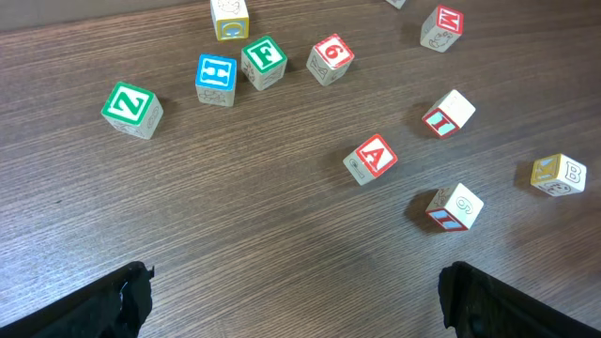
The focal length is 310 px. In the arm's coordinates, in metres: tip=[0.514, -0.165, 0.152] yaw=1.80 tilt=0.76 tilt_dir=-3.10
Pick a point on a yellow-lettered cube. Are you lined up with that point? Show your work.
Yellow-lettered cube: pixel (228, 28)
Spot straight below the gripper: (264, 266)
Error right in the image ≈ -0.042 m
Error up in the image ≈ 0.211 m
Image right, in the arm's axes = (cos(yaw), sin(yaw)) = (cos(1.80), sin(1.80)) = (-0.227, 0.974)
Image up, in the arm's axes = (-sin(yaw), cos(yaw)) = (-0.974, -0.227)
Move = error right · image right + error up · image up = -0.042 · (-0.227, 0.974) + 0.211 · (-0.974, -0.227) = (-0.196, -0.089) m
Target = tip + move = (0.514, -0.165) + (-0.196, -0.089) = (0.318, -0.254) m
Length of the move = √((-0.196)² + (-0.089)²) = 0.215 m
Lined up (within 0.02 m)? 0.215 ≥ 0.02, so no
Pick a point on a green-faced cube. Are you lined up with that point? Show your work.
Green-faced cube: pixel (264, 56)
Spot straight below the gripper: (264, 266)
Error right in the image ≈ -0.010 m
Error up in the image ≈ 0.175 m
Image right, in the arm's axes = (cos(yaw), sin(yaw)) = (cos(1.80), sin(1.80)) = (-0.227, 0.974)
Image up, in the arm's axes = (-sin(yaw), cos(yaw)) = (-0.974, -0.227)
Move = error right · image right + error up · image up = -0.010 · (-0.227, 0.974) + 0.175 · (-0.974, -0.227) = (-0.168, -0.049) m
Target = tip + move = (0.514, -0.165) + (-0.168, -0.049) = (0.346, -0.214) m
Length of the move = √((-0.168)² + (-0.049)²) = 0.175 m
Lined up (within 0.02 m)? 0.175 ≥ 0.02, so no
